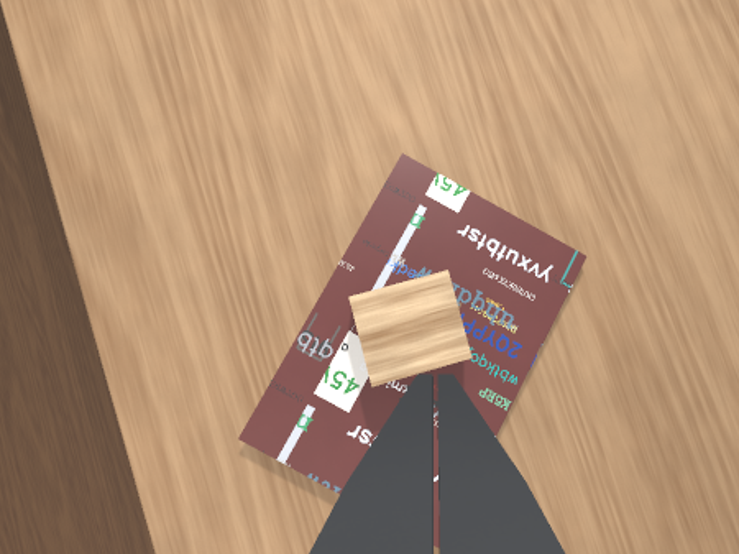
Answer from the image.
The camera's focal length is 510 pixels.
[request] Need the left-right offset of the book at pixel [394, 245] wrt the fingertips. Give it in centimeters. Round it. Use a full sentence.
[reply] Compared with the fingertips, the book at pixel [394, 245] sits off to the side by 3 cm to the left.
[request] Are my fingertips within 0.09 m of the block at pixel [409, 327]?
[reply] No.
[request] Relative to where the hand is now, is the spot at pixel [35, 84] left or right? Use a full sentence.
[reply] Relative to the gripper, the spot at pixel [35, 84] is on the left.
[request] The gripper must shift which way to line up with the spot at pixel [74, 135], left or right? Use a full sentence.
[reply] Aligning the TCP with the spot at pixel [74, 135] requires a shift to the left.
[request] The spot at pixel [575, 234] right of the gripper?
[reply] Yes.
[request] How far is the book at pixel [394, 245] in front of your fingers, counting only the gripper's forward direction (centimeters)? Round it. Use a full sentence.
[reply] The approach-axis offset between the TCP and the book at pixel [394, 245] is 23 cm.
